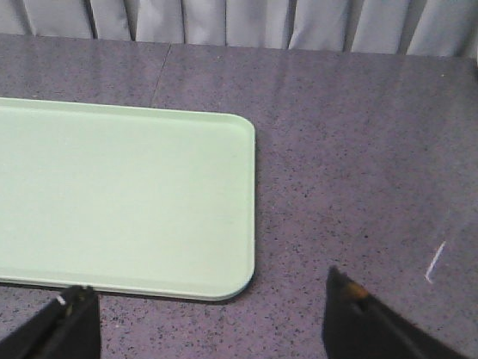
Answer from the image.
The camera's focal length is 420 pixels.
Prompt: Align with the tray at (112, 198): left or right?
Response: Left.

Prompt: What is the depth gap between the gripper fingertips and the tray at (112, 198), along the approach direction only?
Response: Approximately 0.286 m.

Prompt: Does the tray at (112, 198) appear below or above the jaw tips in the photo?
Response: Above.

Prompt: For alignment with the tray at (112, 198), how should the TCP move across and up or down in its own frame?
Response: Left 0.091 m, down 0.075 m.

